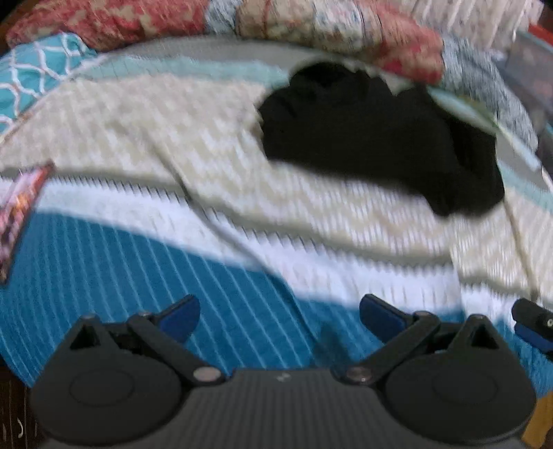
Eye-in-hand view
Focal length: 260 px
From the lens, the bedspread located at column 207, row 248 is about 19.1 cm away.
From the viewpoint of this photo, point column 446, row 302 is 18.2 cm away.
By my estimate, the black pants located at column 376, row 135 are 23.4 cm from the camera.
The distance between the lens and point column 84, row 130 is 23.6 cm.
With point column 91, row 351 set to zero depth, point column 250, row 101 sits at 25.6 cm.
From the viewpoint of this photo, point column 145, row 76 is 33.0 cm away.
Looking through the camera, point column 298, row 107 is about 24.6 cm away.
Point column 161, row 214 sits 19.5 cm from the camera.
